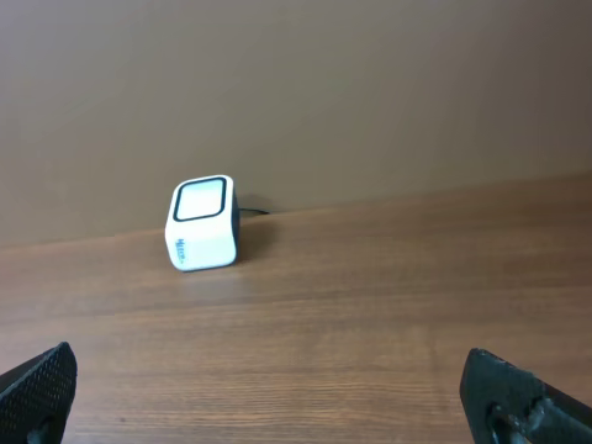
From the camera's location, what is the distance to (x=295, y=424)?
292mm

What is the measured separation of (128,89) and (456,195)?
497mm

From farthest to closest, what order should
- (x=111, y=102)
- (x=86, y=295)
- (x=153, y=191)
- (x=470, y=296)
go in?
(x=153, y=191) > (x=111, y=102) > (x=86, y=295) > (x=470, y=296)

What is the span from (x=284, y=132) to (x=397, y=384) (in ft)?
1.261

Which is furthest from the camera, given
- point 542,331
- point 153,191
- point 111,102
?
point 153,191

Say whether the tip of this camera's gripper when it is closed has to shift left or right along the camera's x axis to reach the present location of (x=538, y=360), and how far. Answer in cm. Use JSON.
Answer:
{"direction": "right", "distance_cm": 18.8}

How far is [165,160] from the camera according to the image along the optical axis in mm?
613

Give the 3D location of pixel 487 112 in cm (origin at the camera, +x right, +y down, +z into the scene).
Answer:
(25.8, -14.8, 55.7)

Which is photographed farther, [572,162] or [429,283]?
[572,162]

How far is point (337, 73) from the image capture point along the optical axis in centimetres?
54.2

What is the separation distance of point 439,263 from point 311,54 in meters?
0.312

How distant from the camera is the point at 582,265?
40.2 centimetres

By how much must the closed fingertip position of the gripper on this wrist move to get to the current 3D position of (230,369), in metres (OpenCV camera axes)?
(-0.052, 0.096, 0.256)

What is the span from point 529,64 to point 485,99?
6.2 centimetres

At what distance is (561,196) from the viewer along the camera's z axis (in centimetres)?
52.8

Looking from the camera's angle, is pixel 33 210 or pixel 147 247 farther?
pixel 33 210

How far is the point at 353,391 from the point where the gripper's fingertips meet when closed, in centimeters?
24.2

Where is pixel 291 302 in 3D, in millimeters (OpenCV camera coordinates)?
(-5, 85, 423)

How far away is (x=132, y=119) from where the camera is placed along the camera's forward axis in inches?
23.02

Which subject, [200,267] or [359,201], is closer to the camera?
[200,267]

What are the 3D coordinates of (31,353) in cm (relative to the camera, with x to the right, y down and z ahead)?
(-28.9, 14.4, 41.5)

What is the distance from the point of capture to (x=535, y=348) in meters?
0.321

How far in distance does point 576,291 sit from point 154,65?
0.558 meters

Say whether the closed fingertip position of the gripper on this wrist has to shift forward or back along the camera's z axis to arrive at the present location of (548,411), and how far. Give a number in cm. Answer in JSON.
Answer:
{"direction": "back", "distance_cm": 2.5}

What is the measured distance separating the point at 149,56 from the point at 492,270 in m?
0.507

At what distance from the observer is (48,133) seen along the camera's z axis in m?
0.603

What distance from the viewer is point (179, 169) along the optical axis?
0.618 m
